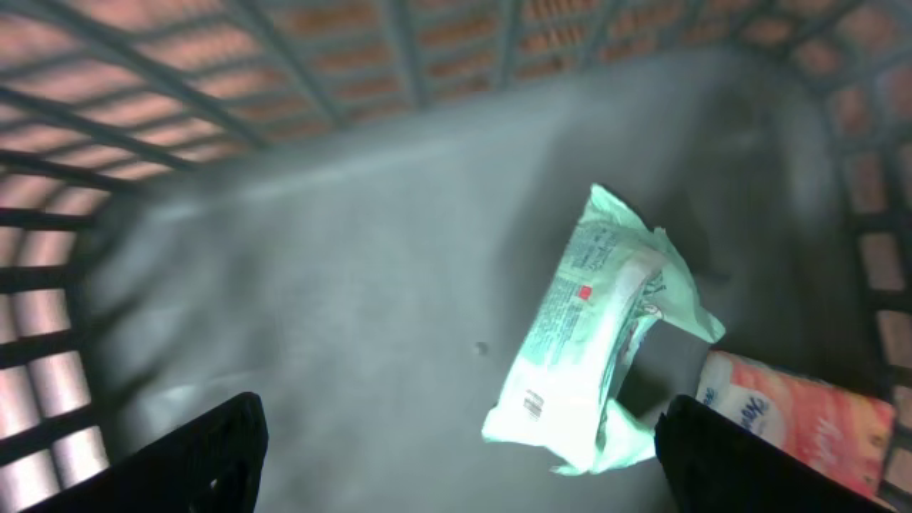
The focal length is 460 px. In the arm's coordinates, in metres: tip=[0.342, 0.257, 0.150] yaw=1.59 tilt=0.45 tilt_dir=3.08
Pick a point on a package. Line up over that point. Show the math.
Package: at (828, 425)
Where the gripper would land: (447, 325)
Gap right in the picture ≈ 0.163 m
Gap up in the picture ≈ -0.037 m
Picture right, in the arm's axes = (cos(yaw), sin(yaw)) = (cos(1.59), sin(1.59)) = (-0.019, 1.000)
Picture up, in the arm's axes = (-sin(yaw), cos(yaw)) = (-1.000, -0.019)
Move = gap right * picture right + gap up * picture up = 0.163 * (-0.019, 1.000) + (-0.037) * (-1.000, -0.019) = (0.034, 0.164) m
Target = tip + move = (0.342, 0.257) + (0.034, 0.164) = (0.376, 0.421) m
Length of the move = sqrt(0.034^2 + 0.164^2) = 0.167 m
Already lined up (within 0.02 m)? 0.167 >= 0.02, so no
